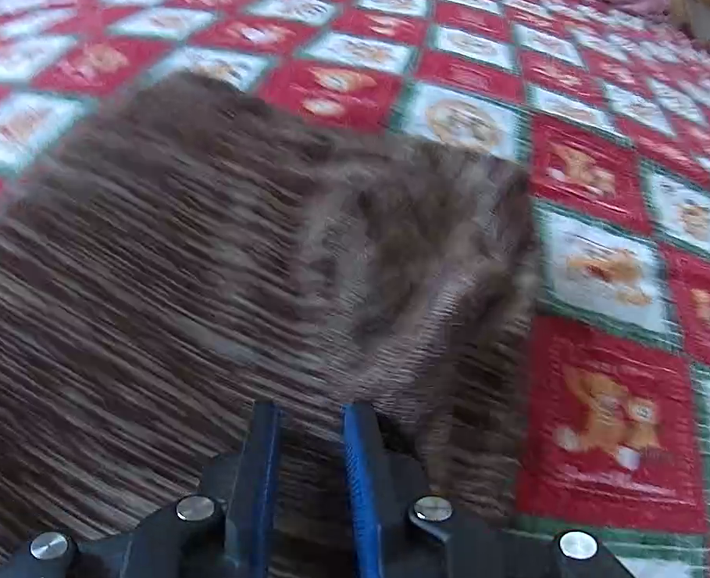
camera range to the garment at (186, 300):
13 centimetres
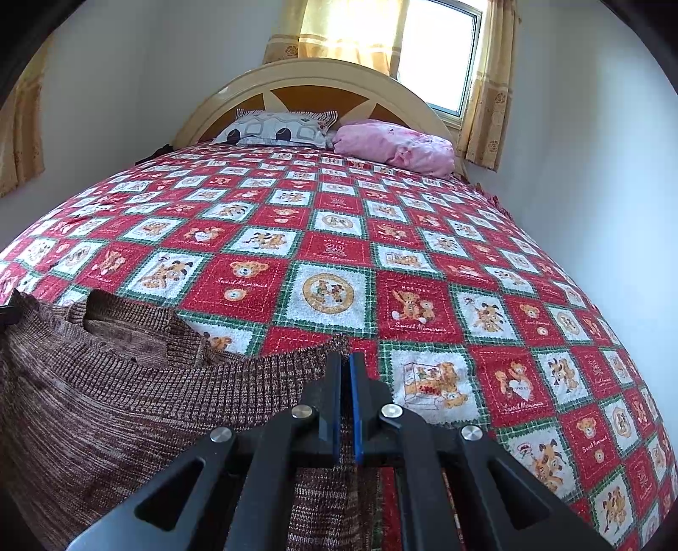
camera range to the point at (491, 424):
16 centimetres
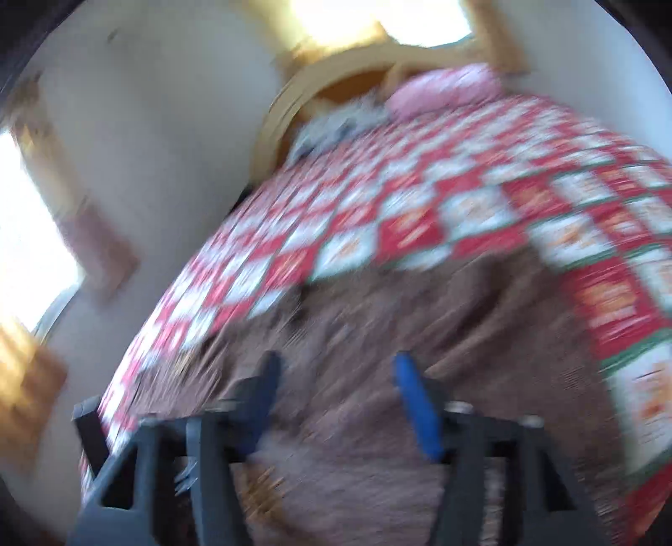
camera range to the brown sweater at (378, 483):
12 centimetres
